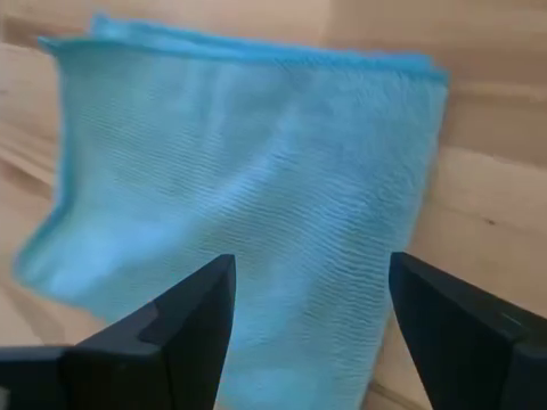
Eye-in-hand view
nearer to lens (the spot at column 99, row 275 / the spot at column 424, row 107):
the spot at column 424, row 107
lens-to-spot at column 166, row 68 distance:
0.185m
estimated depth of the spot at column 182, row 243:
0.183m
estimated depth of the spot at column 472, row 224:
0.121m
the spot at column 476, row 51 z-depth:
0.118m
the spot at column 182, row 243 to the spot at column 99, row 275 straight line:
0.073m
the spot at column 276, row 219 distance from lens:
0.155m
